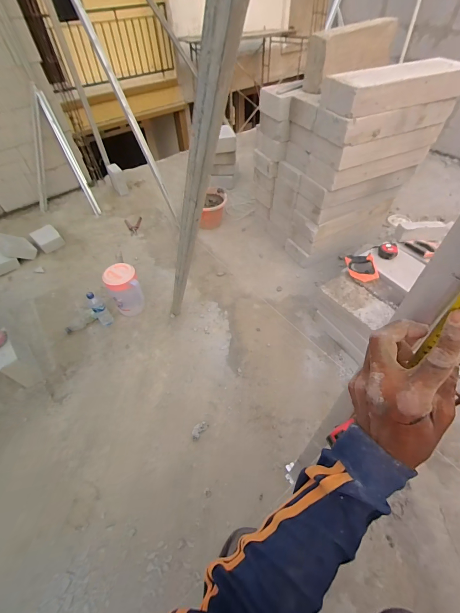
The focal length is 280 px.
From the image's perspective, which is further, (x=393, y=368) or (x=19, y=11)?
(x=19, y=11)

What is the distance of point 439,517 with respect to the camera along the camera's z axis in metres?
0.959

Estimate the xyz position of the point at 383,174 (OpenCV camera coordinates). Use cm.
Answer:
(81.5, -70.0, 148.7)

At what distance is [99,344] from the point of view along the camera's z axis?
1471mm

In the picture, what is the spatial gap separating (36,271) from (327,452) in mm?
2130

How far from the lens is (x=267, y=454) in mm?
1114

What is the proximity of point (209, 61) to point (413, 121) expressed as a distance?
138.2 cm

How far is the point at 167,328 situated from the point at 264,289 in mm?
615

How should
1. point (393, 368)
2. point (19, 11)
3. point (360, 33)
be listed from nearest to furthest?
point (393, 368)
point (360, 33)
point (19, 11)

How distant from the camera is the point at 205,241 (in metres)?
2.037

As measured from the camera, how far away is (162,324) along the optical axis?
1.545m

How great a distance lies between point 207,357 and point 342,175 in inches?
42.91

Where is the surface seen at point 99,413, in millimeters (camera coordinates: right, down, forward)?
(-584, 479, 1253)

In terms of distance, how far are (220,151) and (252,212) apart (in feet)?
1.767

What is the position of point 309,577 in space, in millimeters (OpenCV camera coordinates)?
(75, 256, 266)

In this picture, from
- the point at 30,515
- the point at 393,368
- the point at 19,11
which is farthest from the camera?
the point at 19,11

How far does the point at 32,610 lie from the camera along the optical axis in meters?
0.809

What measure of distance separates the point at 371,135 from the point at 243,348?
1.127 meters

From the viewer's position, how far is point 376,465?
26.2cm

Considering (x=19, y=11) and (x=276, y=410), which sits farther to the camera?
(x=19, y=11)

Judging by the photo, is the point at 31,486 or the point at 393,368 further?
the point at 31,486

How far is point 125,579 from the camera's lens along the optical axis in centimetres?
89.3

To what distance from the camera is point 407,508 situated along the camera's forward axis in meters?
0.976
